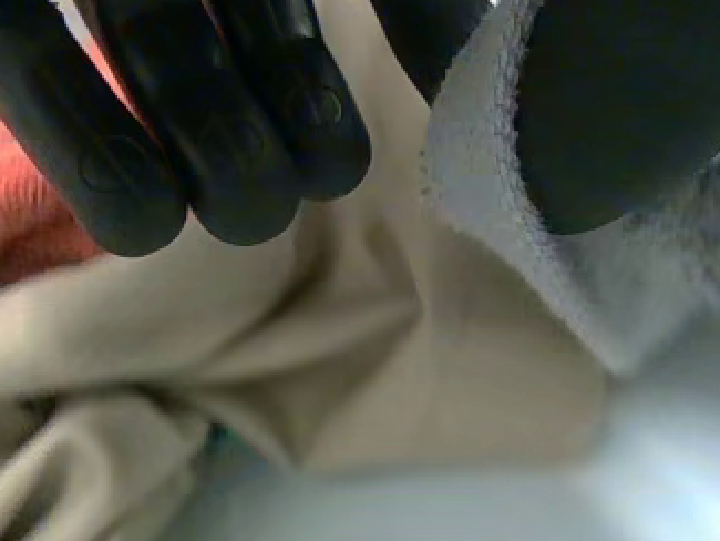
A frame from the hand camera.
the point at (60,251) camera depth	20.7 centimeters.
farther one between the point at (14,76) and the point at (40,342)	The point at (40,342).
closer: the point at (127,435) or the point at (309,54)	The point at (309,54).
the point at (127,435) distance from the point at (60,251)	5.7 centimeters.
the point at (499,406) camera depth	16.7 centimeters.
